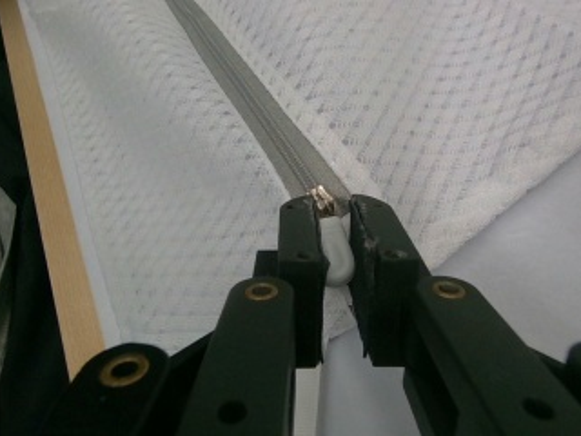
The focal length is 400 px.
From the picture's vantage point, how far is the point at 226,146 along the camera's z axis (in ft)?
0.54

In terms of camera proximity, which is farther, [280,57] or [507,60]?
[280,57]

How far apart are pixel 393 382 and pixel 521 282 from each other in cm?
4.8

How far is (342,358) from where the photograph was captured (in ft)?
0.39

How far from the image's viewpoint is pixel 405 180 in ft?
0.43

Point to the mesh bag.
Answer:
[471, 89]

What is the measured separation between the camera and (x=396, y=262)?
7.3cm

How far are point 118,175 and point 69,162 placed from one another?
0.129 feet

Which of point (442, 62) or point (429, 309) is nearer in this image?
point (429, 309)

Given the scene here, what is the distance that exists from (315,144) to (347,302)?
2.67 inches

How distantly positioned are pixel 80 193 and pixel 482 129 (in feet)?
0.58

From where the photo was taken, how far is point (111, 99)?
0.21 metres

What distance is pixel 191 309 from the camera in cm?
13.1

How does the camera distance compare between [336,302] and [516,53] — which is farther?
[516,53]

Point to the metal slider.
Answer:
[322,197]

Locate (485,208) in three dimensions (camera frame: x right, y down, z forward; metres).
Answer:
(0.064, -0.003, 0.125)

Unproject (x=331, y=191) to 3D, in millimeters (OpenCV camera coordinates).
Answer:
(13, -8, 126)

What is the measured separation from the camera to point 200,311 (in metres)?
0.13

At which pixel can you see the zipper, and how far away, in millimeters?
(244, 100), 174 millimeters

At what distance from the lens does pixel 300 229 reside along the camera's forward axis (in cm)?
8.8
